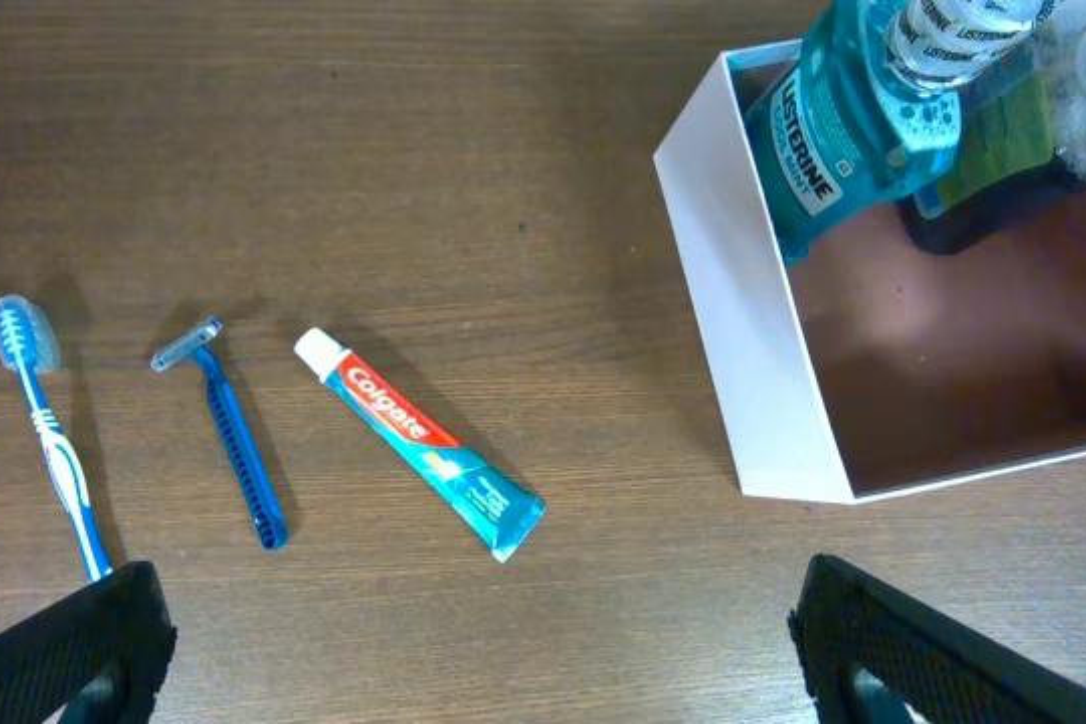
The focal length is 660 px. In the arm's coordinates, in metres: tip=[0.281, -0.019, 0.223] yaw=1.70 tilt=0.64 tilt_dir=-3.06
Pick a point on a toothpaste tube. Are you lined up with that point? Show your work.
Toothpaste tube: pixel (493, 503)
Spot straight below the gripper: (466, 519)
Error right in the image ≈ 0.013 m
Error up in the image ≈ 0.007 m
Image right, in the arm's axes = (cos(yaw), sin(yaw)) = (cos(1.70), sin(1.70)) = (-0.129, 0.992)
Image up, in the arm's axes = (-sin(yaw), cos(yaw)) = (-0.992, -0.129)
Move = error right × image right + error up × image up = 0.013 × (-0.129, 0.992) + 0.007 × (-0.992, -0.129) = (-0.009, 0.012) m
New position = tip + move = (0.281, -0.019) + (-0.009, 0.012) = (0.272, -0.007) m
Length of the move = √((-0.009)² + 0.012²) = 0.015 m
Lined up (within 0.02 m)? 0.015 < 0.02, so yes
